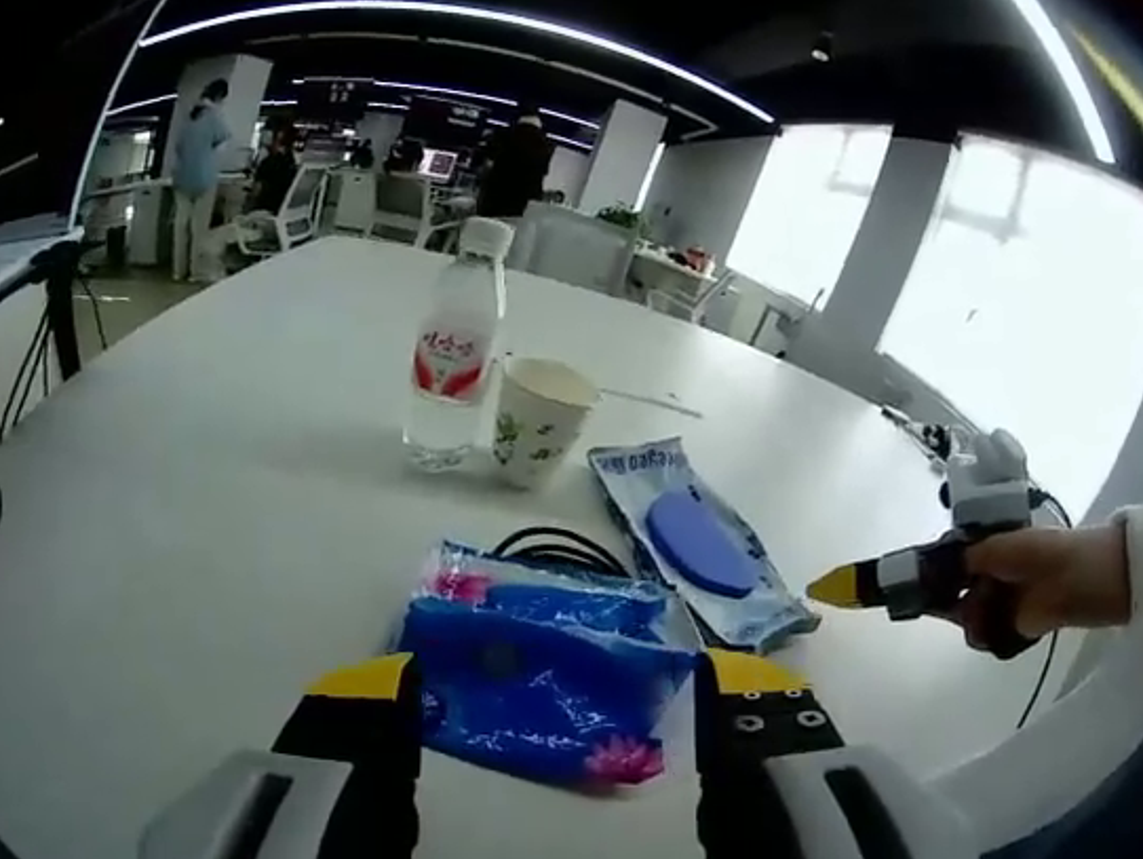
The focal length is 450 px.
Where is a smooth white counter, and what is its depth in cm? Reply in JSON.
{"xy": [186, 488], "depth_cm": 21.8}
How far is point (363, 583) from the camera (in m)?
0.222
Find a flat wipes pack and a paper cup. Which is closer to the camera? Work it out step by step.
Flat wipes pack: at (694, 541), depth: about 32.6 cm
Paper cup: at (540, 414), depth: about 29.5 cm
Compare the depths: 29.5 < 32.6
Answer: paper cup
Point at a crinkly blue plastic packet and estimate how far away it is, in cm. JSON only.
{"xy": [534, 678], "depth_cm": 18.4}
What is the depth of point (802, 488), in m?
0.500
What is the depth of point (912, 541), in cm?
49.2
